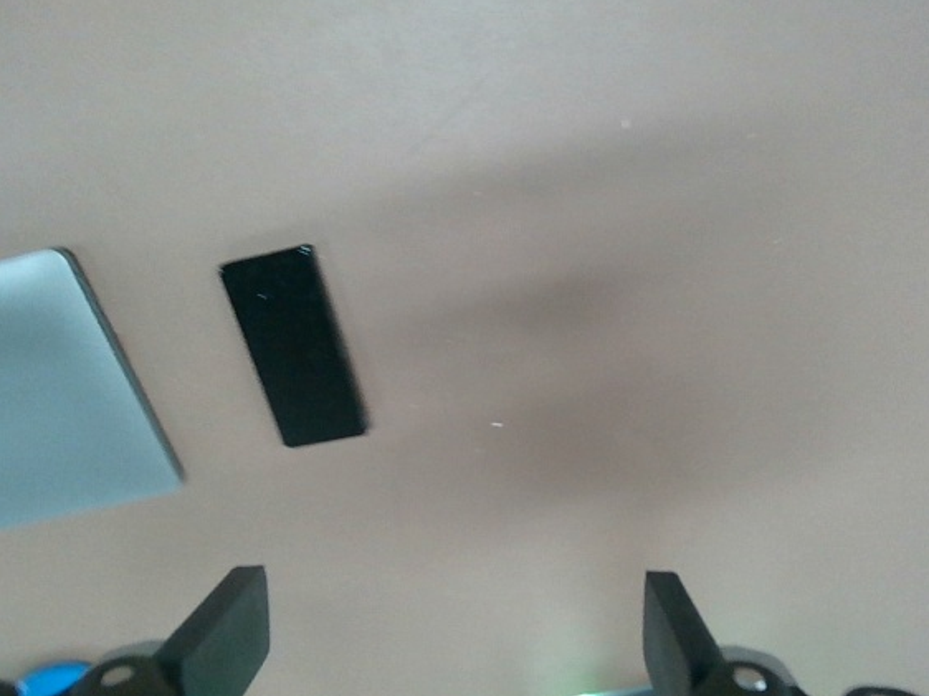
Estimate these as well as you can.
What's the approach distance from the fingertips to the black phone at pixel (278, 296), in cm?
Roughly 32.7cm.
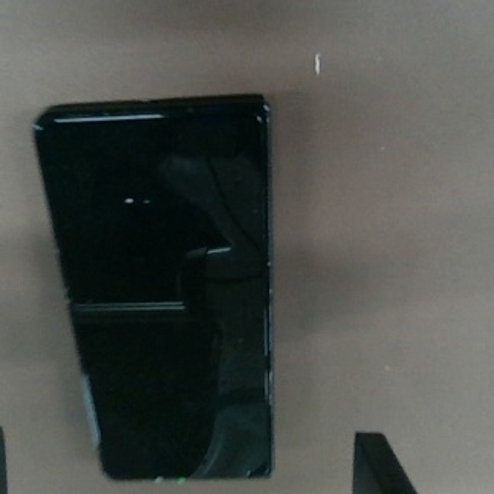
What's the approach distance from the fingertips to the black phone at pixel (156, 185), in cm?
Roughly 2.8cm.
